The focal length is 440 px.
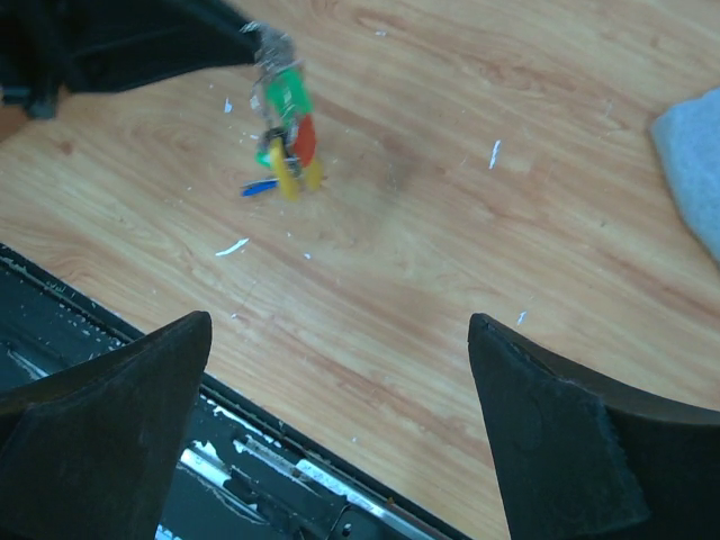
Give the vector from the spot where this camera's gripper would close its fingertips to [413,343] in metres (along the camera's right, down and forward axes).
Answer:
(0.055, 0.046, 0.225)

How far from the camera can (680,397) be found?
0.344m

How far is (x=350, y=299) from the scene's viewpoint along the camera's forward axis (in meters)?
0.385

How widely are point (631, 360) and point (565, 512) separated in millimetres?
326

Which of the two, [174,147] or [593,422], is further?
[174,147]

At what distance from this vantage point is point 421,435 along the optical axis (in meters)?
0.366

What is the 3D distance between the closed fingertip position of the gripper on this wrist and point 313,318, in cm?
24.2

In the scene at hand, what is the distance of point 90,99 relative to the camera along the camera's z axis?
1.442 ft

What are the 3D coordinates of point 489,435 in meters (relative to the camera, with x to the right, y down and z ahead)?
(0.039, 0.049, 0.127)

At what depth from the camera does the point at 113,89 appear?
20.1 centimetres

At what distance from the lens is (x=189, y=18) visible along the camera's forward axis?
18.7 cm

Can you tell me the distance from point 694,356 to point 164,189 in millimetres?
482

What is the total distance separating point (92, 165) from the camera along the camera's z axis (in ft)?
1.417

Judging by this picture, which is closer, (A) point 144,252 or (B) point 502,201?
(B) point 502,201

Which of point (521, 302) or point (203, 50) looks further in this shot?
point (521, 302)

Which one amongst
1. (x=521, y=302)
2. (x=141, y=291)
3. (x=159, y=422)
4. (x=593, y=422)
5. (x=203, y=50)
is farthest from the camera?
(x=141, y=291)

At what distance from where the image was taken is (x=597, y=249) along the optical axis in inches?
14.26

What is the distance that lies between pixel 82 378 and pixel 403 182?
331 millimetres

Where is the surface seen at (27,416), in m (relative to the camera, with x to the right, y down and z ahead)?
(-0.051, 0.023, 0.066)

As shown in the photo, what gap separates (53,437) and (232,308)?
1.090 ft

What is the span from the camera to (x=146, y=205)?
42.0 centimetres

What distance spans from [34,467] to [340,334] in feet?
1.044

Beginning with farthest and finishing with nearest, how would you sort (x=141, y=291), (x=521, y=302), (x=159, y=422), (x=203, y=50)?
1. (x=141, y=291)
2. (x=521, y=302)
3. (x=203, y=50)
4. (x=159, y=422)

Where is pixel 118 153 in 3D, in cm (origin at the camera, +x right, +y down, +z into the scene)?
(-23.5, -11.2, 42.9)

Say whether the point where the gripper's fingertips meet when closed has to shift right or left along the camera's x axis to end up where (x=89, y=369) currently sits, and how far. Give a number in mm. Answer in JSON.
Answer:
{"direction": "left", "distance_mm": 51}

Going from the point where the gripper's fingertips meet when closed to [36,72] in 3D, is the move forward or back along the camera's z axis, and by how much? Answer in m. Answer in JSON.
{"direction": "forward", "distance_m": 0.030}

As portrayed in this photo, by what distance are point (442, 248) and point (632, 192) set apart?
0.539 ft
